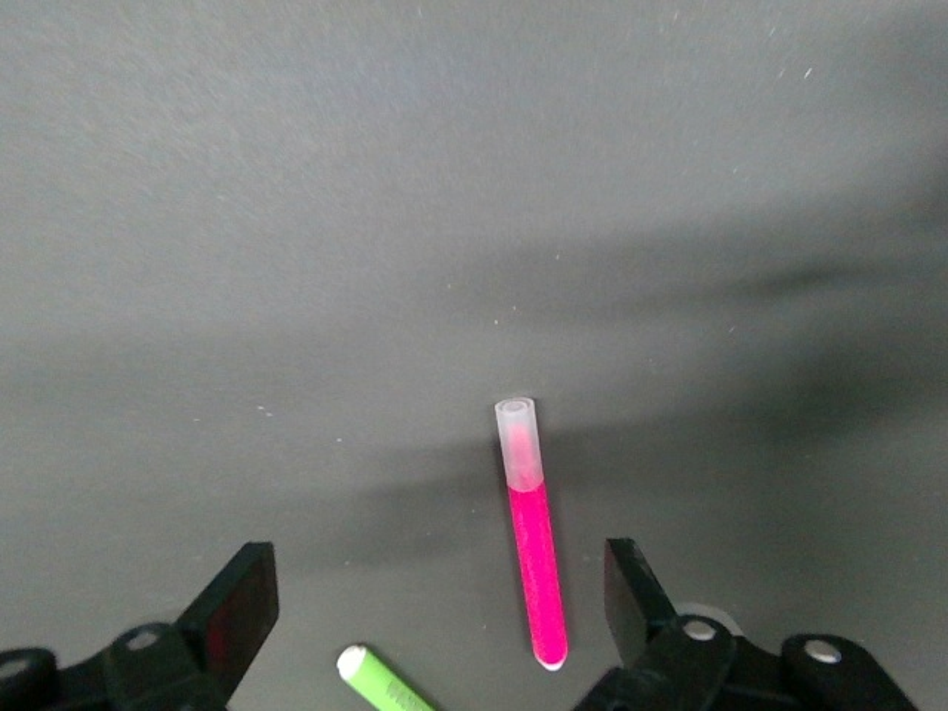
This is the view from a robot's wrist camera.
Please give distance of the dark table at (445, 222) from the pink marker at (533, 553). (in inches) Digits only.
5.6
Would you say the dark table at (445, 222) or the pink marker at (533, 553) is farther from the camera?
pink marker
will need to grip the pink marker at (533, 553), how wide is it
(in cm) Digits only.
1.7
